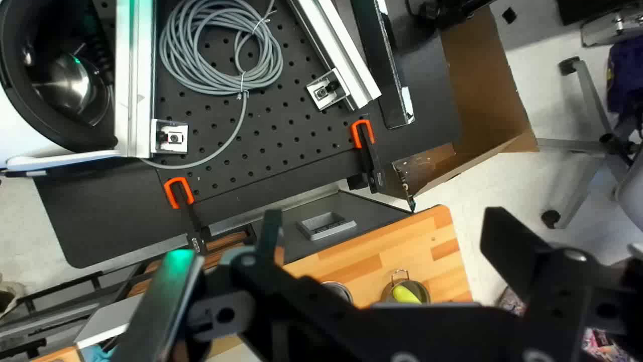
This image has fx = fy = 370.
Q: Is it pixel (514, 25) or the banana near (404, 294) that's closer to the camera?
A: The banana near (404, 294)
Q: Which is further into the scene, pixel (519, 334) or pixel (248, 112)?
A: Pixel (248, 112)
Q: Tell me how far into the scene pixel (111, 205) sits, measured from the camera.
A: 19.8 inches
